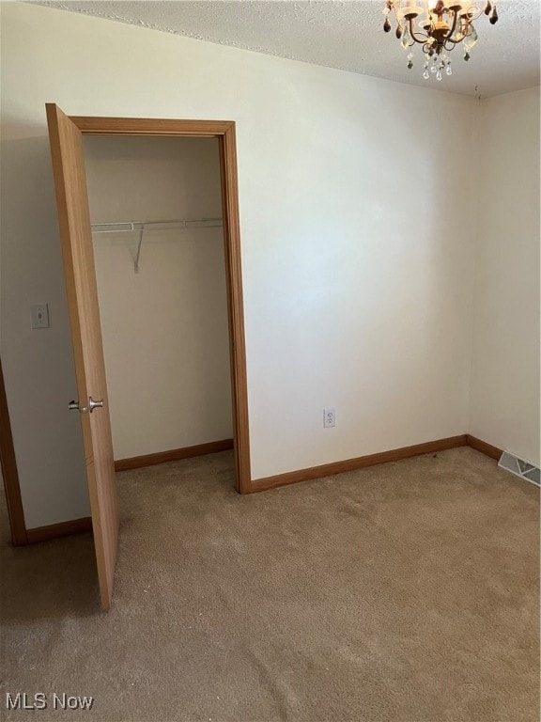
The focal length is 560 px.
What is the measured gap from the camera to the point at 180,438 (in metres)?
3.88

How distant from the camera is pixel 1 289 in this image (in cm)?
260

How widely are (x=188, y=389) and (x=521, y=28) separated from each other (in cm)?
272

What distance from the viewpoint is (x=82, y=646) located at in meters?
2.19

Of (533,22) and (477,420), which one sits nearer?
(533,22)

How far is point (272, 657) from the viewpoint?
83.0 inches

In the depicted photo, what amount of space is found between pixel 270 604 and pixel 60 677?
0.85 metres

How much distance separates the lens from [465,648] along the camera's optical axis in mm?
2125

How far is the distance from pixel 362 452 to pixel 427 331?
90cm

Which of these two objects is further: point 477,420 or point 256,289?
point 477,420

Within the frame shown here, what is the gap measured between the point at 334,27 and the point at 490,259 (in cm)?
182

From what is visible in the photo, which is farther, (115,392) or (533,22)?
(115,392)

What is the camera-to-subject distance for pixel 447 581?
8.21ft

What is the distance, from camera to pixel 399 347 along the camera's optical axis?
3.61 m

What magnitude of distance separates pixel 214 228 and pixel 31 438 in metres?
1.74

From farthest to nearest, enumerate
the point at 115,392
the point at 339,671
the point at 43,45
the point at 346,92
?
the point at 115,392
the point at 346,92
the point at 43,45
the point at 339,671

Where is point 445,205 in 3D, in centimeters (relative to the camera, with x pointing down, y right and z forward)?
(-98, 110, 353)

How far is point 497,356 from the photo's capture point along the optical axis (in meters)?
3.62

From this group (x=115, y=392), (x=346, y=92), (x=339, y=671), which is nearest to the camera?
(x=339, y=671)

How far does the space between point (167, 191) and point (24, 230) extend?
1.17 metres

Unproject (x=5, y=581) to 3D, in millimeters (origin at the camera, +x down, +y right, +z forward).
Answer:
(1021, -1231, 2598)

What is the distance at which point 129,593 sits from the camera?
2477 mm

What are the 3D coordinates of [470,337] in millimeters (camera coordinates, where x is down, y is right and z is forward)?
(-157, 1364, 3828)
